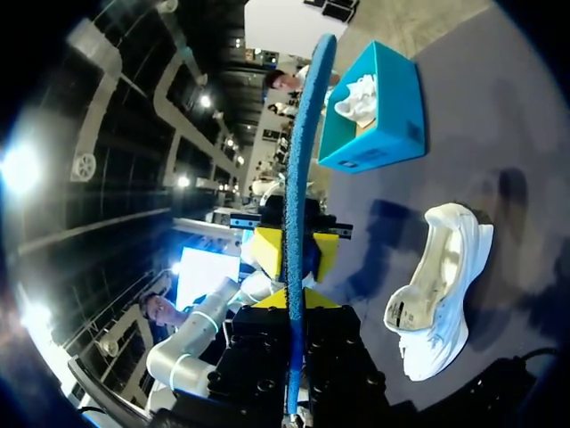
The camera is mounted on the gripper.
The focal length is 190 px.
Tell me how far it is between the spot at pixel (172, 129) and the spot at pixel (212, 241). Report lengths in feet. Measured in 3D, the distance from the spot at pixel (172, 129) to the spot at pixel (212, 241) is 13.6 feet.
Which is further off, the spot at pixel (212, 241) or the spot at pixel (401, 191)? Of the pair the spot at pixel (212, 241) and the spot at pixel (401, 191), the one farther out is the spot at pixel (212, 241).
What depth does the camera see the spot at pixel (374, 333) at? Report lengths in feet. From the lens, the spot at pixel (374, 333) is about 1.3 feet away.
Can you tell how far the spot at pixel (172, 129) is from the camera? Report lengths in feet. The spot at pixel (172, 129) has a depth from the camera of 14.7 feet.
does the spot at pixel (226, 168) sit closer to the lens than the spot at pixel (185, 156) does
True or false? False.
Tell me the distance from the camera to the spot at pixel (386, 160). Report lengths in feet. The spot at pixel (386, 160) is at a depth of 1.4 feet.
